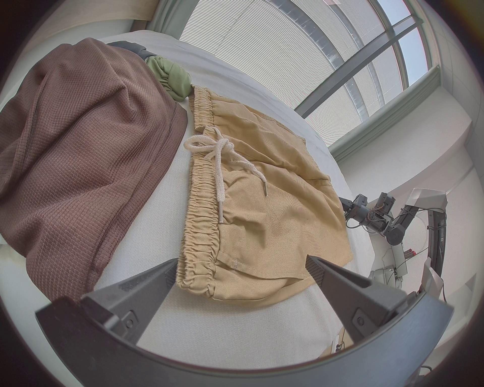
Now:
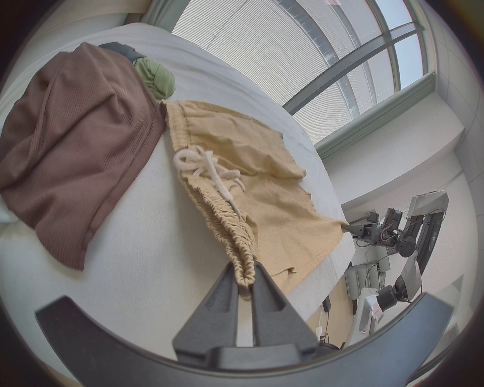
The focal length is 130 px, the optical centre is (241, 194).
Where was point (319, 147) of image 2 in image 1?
[332, 150]
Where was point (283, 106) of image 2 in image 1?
[295, 110]
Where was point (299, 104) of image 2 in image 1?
[308, 108]
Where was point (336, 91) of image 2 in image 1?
[343, 92]
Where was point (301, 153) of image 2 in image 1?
[320, 157]
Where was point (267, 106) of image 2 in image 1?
[282, 110]
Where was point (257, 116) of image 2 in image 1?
[276, 119]
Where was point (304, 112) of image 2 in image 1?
[314, 116]
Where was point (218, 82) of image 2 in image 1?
[234, 85]
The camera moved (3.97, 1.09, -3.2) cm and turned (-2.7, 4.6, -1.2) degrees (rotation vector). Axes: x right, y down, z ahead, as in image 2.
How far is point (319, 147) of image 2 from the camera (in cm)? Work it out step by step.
Match in image 1: (332, 150)
Lens distortion: too large to triangulate
Depth: about 167.6 cm
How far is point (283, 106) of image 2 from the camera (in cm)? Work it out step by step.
Match in image 1: (295, 110)
Lens distortion: too large to triangulate
Depth: about 126.3 cm
